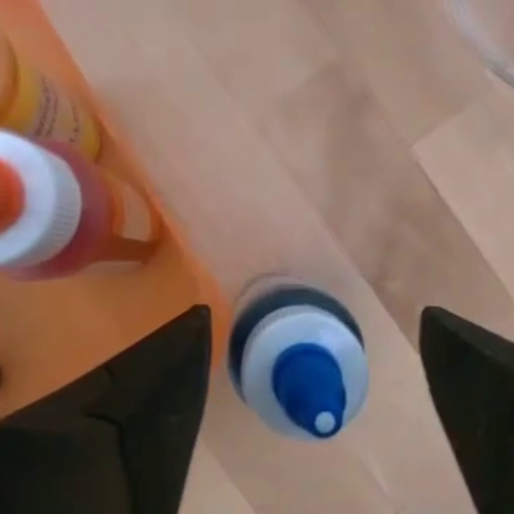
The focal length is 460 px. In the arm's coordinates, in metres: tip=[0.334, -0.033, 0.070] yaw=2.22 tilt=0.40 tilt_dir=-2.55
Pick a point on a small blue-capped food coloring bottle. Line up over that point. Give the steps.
Small blue-capped food coloring bottle: pixel (299, 357)
Going straight down, the gripper lands at: (323, 336)
Error right in the image ≈ -0.008 m
Error up in the image ≈ -0.002 m
Image right, in the arm's axes = (cos(yaw), sin(yaw)) = (cos(2.22), sin(2.22)) = (-0.605, 0.797)
Image up, in the arm's axes = (-sin(yaw), cos(yaw)) = (-0.797, -0.605)
Move = error right × image right + error up × image up = -0.008 × (-0.605, 0.797) + (-0.002) × (-0.797, -0.605) = (0.006, -0.005) m
Goal = tip + move = (0.334, -0.033) + (0.006, -0.005) = (0.340, -0.038) m
Length of the move = √(0.006² + (-0.005)²) = 0.008 m
Lined up before the move (within 0.02 m)? 0.008 < 0.02, so yes
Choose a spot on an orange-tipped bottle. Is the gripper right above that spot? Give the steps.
Orange-tipped bottle: pixel (7, 200)
Going straight down, the gripper lands at: (323, 336)
Error right in the image ≈ -0.062 m
Error up in the image ≈ 0.028 m
Image right, in the arm's axes = (cos(yaw), sin(yaw)) = (cos(2.22), sin(2.22)) = (-0.605, 0.797)
Image up, in the arm's axes = (-sin(yaw), cos(yaw)) = (-0.797, -0.605)
Move = error right × image right + error up × image up = -0.062 × (-0.605, 0.797) + 0.028 × (-0.797, -0.605) = (0.015, -0.066) m
Goal = tip + move = (0.334, -0.033) + (0.015, -0.066) = (0.349, -0.099) m
Length of the move = √(0.015² + (-0.066)²) = 0.068 m
Lined up (within 0.02 m)? 0.068 ≥ 0.02, so no
